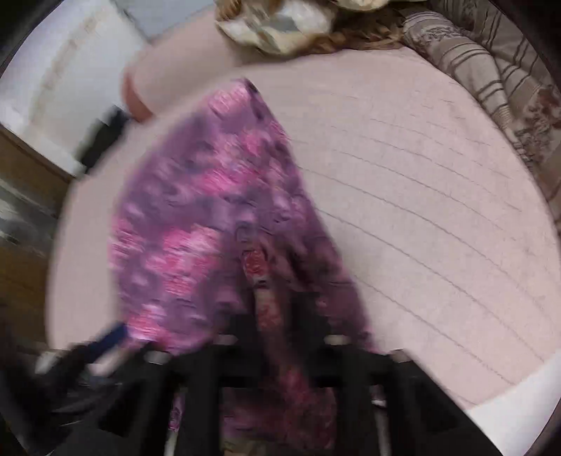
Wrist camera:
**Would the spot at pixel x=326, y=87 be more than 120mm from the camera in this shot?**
yes

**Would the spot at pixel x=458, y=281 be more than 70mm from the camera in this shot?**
yes

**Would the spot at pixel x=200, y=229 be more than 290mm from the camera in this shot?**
no

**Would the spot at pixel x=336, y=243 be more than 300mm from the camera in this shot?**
no

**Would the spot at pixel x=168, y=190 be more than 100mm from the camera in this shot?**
yes

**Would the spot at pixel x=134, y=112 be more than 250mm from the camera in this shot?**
yes

